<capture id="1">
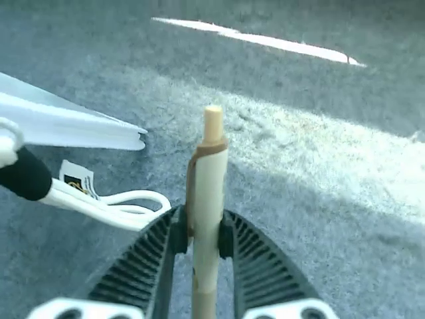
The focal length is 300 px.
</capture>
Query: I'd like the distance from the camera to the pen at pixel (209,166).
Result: 112mm
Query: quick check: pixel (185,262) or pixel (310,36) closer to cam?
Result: pixel (185,262)
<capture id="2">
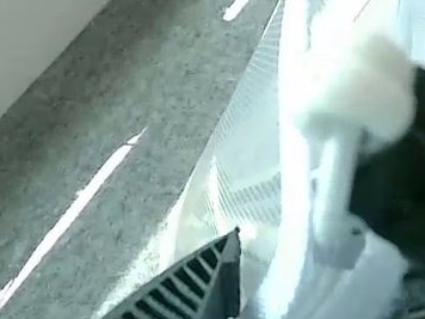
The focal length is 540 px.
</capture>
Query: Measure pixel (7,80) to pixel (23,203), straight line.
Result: 138mm
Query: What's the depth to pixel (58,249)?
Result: 355mm
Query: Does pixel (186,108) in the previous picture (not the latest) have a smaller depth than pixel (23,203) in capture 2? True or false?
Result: true
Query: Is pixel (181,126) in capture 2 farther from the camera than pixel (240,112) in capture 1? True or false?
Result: true
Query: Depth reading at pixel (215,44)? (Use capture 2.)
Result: 419mm
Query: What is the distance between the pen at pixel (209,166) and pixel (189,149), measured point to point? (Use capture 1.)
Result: 163mm
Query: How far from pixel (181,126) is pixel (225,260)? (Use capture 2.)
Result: 263mm
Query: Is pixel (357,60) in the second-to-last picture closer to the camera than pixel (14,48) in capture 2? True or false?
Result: true
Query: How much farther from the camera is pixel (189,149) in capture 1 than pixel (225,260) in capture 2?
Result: 154mm
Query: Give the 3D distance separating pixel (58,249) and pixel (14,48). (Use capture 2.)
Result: 211mm
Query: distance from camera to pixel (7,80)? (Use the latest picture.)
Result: 484mm
